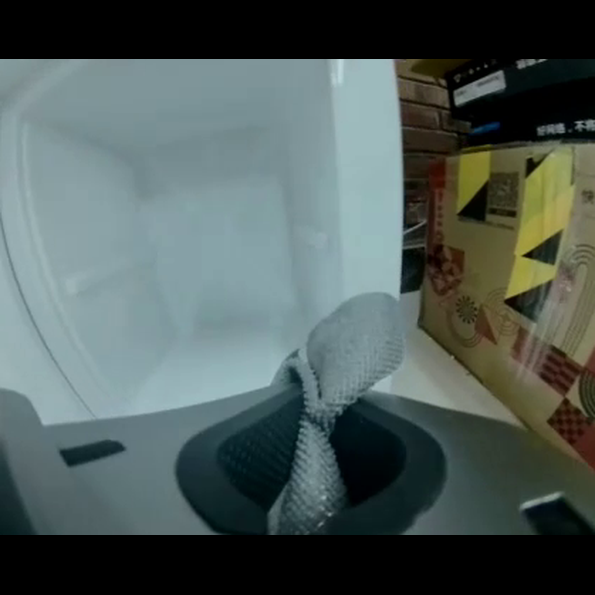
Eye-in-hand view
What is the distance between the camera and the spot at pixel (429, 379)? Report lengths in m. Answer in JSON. {"value_m": 0.242}
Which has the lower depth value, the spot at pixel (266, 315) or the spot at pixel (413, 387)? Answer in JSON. {"value": "spot at pixel (413, 387)"}
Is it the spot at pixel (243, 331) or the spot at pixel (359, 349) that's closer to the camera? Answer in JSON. {"value": "spot at pixel (359, 349)"}
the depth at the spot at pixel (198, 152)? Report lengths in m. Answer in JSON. {"value_m": 0.217}
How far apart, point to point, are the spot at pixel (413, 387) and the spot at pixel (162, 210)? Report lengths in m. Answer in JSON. {"value_m": 0.390}
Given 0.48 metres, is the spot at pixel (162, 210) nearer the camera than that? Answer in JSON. {"value": true}
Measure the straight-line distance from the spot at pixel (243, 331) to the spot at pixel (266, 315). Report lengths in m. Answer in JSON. {"value_m": 0.040}
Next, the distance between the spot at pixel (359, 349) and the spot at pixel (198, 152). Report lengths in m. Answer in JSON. {"value_m": 0.277}
